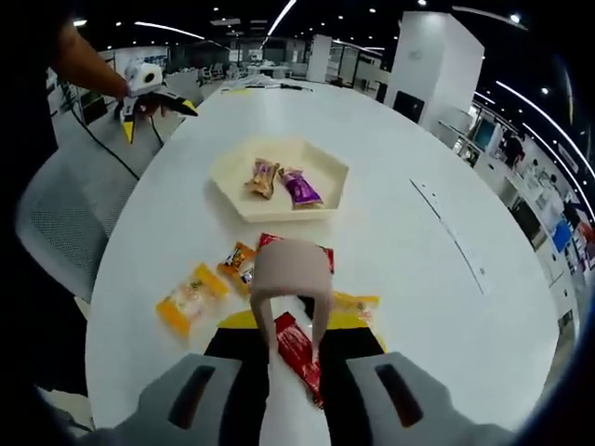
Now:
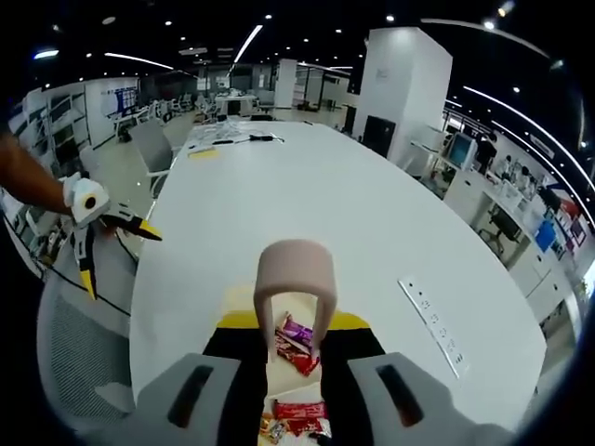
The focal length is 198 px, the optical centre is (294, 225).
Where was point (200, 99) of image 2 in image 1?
[232, 69]
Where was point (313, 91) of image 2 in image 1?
[347, 69]
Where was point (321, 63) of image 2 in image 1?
[355, 42]
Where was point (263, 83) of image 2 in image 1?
[297, 58]
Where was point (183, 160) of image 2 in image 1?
[216, 96]
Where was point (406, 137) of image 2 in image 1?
[434, 115]
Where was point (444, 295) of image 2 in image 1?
[460, 208]
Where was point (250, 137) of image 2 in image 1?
[281, 85]
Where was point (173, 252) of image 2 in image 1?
[200, 136]
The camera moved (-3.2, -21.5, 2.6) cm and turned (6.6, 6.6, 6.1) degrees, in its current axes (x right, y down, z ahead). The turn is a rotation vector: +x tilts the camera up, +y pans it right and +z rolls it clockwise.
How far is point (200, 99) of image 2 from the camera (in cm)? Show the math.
Match in image 1: (232, 69)
Lens distortion: too large to triangulate
Estimated depth ~ 506.6 cm
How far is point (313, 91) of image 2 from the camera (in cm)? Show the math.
Match in image 1: (347, 69)
Lens distortion: too large to triangulate
Estimated depth ~ 601.0 cm
